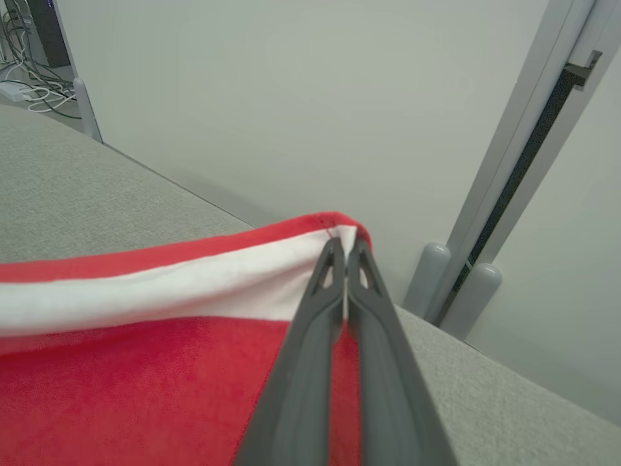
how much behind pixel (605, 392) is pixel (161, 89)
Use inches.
approximately 10.5 inches
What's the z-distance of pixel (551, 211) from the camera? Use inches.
approximately 13.2 inches
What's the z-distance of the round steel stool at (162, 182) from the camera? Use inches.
not found
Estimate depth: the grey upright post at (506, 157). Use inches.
approximately 13.5 inches
